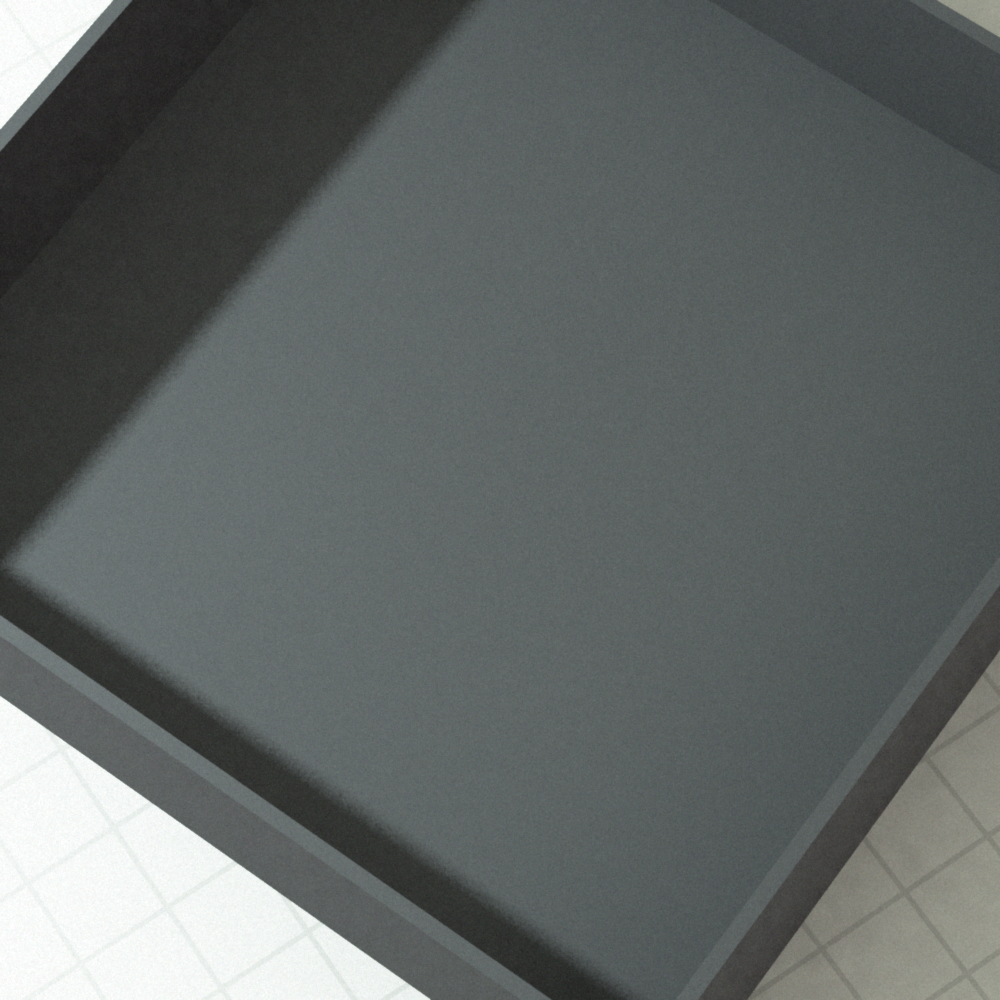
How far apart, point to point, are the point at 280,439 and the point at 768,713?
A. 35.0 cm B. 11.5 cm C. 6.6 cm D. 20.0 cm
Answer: B
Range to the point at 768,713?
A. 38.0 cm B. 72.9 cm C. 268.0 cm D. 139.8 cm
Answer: B
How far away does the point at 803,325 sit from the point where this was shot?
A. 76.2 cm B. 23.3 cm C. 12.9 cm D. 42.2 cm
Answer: A
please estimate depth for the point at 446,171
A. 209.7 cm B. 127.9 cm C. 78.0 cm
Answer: C
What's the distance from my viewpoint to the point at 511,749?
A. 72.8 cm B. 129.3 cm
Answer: A
